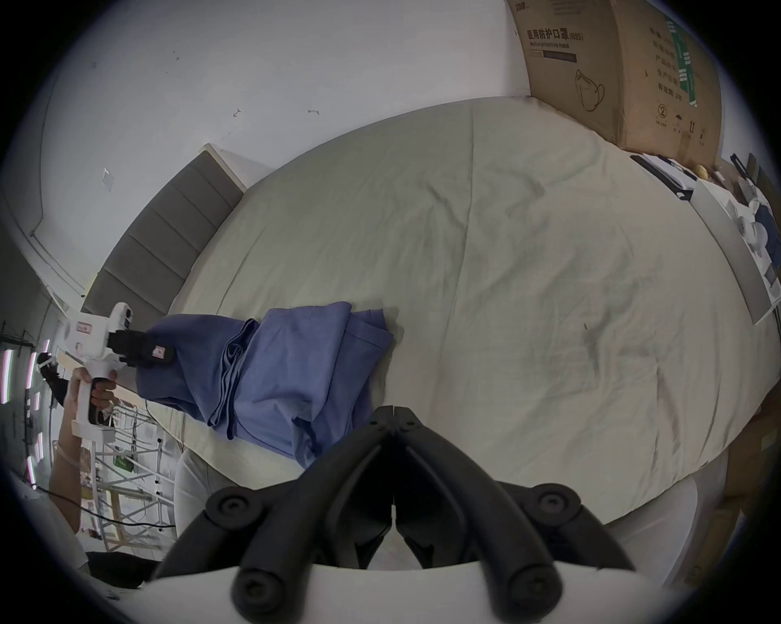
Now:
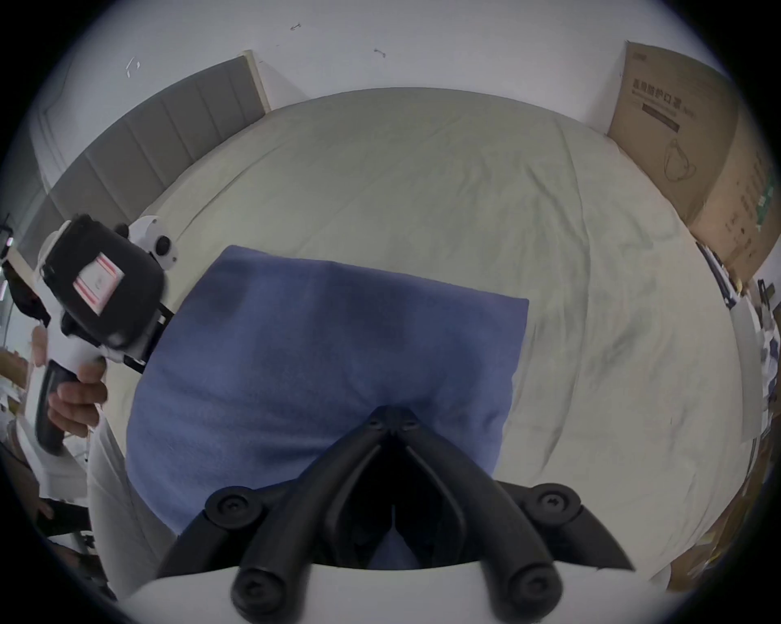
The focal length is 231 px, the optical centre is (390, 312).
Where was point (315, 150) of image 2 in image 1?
[289, 224]
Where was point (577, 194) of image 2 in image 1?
[470, 184]
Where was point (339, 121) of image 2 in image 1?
[300, 190]
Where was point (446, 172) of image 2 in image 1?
[369, 216]
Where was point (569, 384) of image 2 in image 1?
[447, 323]
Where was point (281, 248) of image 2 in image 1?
[285, 300]
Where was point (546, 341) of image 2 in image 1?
[427, 302]
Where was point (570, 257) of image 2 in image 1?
[451, 242]
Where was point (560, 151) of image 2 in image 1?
[465, 146]
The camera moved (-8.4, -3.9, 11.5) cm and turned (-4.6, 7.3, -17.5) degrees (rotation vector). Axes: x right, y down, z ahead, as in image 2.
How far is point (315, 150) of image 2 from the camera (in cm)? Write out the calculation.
Match in image 1: (289, 224)
Lens distortion: too large to triangulate
Depth ~ 28.7 cm
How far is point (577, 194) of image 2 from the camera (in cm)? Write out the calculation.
Match in image 1: (470, 184)
Lens distortion: too large to triangulate
Depth ~ 19.4 cm
